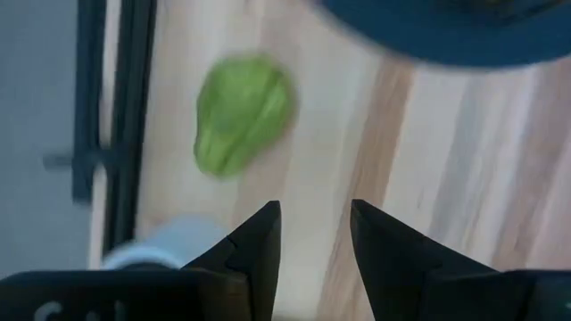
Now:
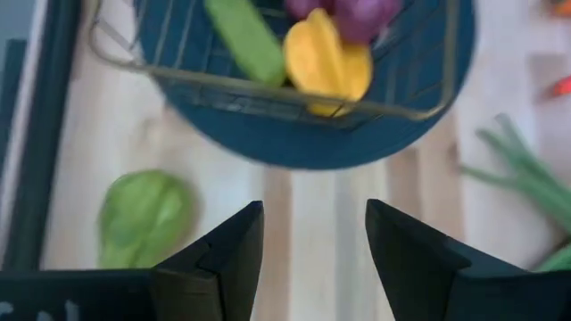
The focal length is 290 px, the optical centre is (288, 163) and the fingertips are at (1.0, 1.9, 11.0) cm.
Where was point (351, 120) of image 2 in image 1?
[521, 7]
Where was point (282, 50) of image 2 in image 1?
out of view
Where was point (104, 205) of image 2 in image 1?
[205, 86]
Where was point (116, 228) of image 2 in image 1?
[218, 112]
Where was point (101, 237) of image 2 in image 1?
[198, 118]
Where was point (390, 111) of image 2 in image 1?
out of view
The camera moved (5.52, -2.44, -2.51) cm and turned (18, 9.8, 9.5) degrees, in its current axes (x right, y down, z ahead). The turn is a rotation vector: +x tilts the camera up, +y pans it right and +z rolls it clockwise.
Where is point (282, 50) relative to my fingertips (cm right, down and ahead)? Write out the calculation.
In image 1: out of view, so can't triangulate
Depth ≈ 25.9 cm
Right of the camera = (x - centre x) * depth / focal length = (282 - 288) * 25.9 / 290 = -0.5 cm
Down from the camera = (y - centre y) * depth / focal length = (50 - 163) * 25.9 / 290 = -10.1 cm
From the fingertips = (right, down, depth) - fingertips = (-0.5, -10.1, 25.9) - (1.0, 1.9, 11.0) = (-1.5, -12.0, 14.9) cm
If I closed now, would that point be between the fingertips? no
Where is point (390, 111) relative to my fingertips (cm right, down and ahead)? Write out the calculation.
In image 1: out of view, so can't triangulate
Depth ≈ 17.2 cm
Right of the camera = (x - centre x) * depth / focal length = (390 - 288) * 17.2 / 290 = 6.0 cm
Down from the camera = (y - centre y) * depth / focal length = (111 - 163) * 17.2 / 290 = -3.1 cm
From the fingertips = (right, down, depth) - fingertips = (6.0, -3.1, 17.2) - (1.0, 1.9, 11.0) = (5.0, -5.0, 6.2) cm
If I closed now, would that point be between the fingertips? no
